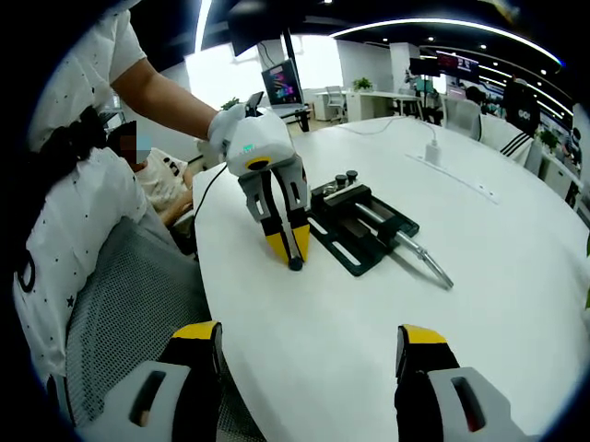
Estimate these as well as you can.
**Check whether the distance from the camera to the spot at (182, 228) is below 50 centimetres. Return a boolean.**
false

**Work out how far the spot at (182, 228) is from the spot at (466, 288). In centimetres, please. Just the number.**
106.2

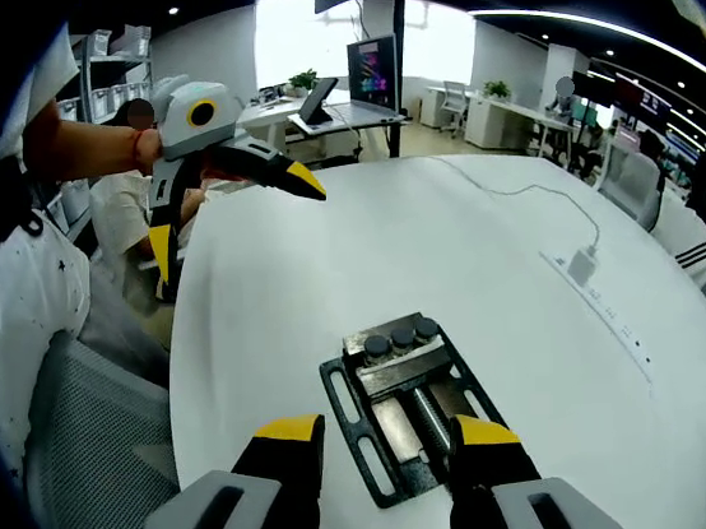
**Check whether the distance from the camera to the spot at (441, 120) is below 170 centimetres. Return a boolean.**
false

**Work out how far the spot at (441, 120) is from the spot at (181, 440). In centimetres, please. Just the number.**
450.3

